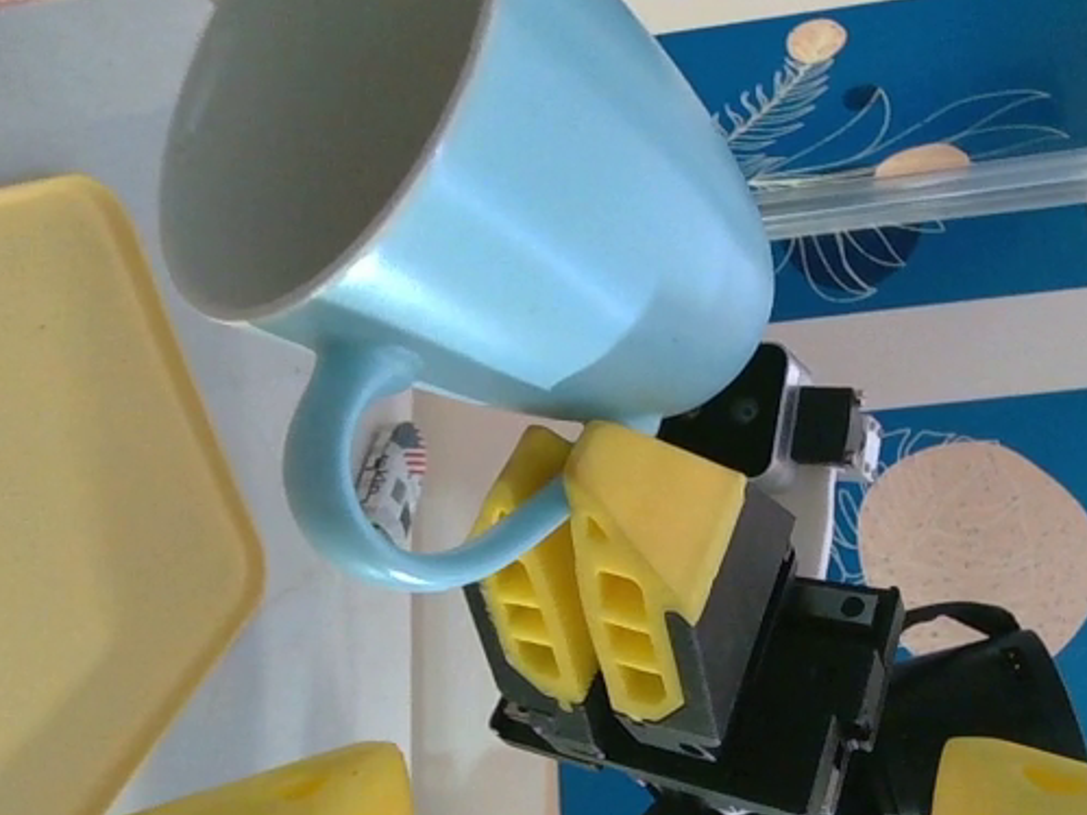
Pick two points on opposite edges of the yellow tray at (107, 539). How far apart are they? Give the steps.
Actual span ≈ 31.2 cm
Edge pixels: (112, 197), (112, 800)
Span in the image = 800 − 197 = 603 px
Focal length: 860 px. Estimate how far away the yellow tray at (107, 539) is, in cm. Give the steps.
Distance = focal length × actual span ÷ span in the image = 860 × 31.2 ÷ 603 = 44.5 cm
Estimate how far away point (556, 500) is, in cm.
16.3
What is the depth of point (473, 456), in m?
0.927
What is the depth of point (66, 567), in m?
0.408
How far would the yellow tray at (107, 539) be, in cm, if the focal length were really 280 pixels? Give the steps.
Distance = focal length × actual span ÷ span in the image = 280 × 31.2 ÷ 603 = 14.5 cm
